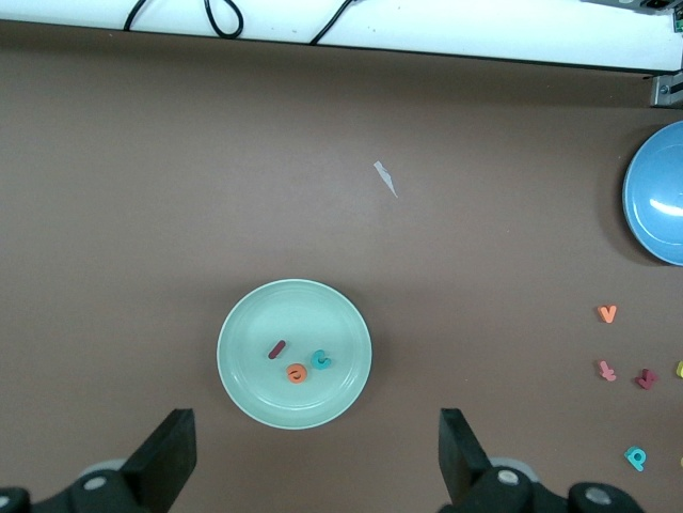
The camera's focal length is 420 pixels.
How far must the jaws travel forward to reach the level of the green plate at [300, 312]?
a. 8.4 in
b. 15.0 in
b
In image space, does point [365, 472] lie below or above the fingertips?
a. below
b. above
a
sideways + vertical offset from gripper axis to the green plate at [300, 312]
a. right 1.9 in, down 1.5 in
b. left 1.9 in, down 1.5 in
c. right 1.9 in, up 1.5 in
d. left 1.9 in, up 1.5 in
b
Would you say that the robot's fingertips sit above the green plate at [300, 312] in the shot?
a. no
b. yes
a
